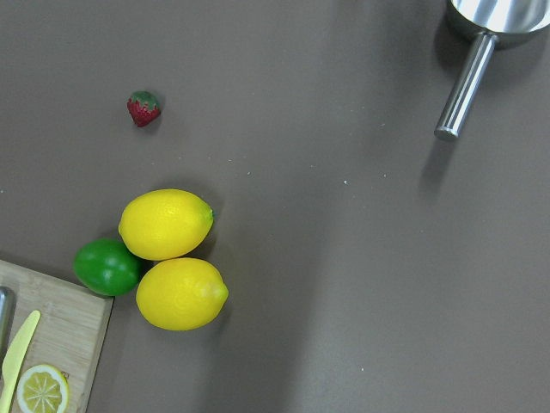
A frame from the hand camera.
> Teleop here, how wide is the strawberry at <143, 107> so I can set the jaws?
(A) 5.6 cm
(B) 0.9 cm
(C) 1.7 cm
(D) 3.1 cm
D
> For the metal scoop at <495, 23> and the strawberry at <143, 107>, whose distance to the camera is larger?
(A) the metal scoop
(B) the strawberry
B
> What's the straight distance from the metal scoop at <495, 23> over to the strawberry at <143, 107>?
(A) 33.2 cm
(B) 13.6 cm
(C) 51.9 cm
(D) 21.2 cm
A
